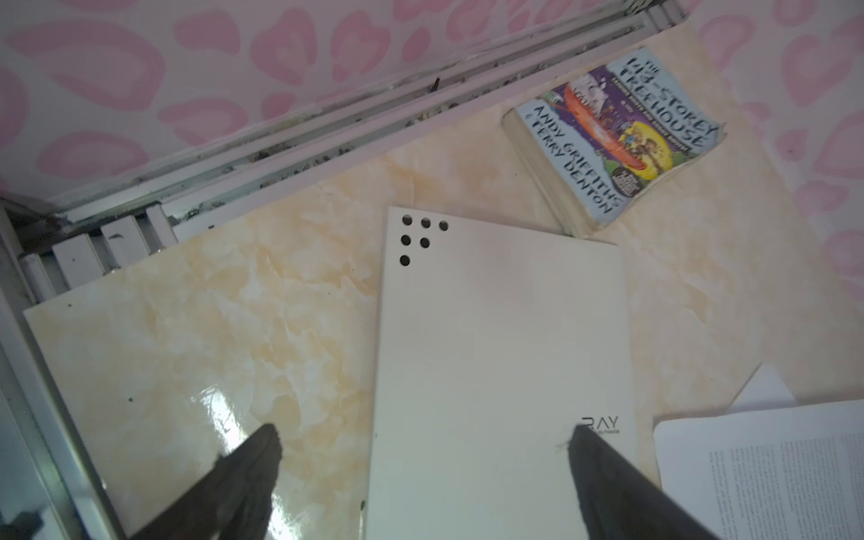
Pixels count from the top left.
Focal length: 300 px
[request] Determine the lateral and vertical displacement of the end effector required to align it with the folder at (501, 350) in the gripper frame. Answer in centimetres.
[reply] Shift 7.0 cm right and 8.2 cm down.
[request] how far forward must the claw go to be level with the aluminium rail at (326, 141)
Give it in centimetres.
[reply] 23.0 cm more.
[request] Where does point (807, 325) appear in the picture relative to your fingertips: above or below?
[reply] In the picture, point (807, 325) is above the fingertips.
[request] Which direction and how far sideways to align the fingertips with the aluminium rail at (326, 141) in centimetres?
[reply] 8.0 cm left, roughly.
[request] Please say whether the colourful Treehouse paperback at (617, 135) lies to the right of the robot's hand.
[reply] yes
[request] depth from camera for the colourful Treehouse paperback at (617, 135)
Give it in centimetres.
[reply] It's roughly 28.7 cm from the lens.
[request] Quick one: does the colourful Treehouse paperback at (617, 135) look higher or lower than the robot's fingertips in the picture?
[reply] The colourful Treehouse paperback at (617, 135) is higher in the picture.
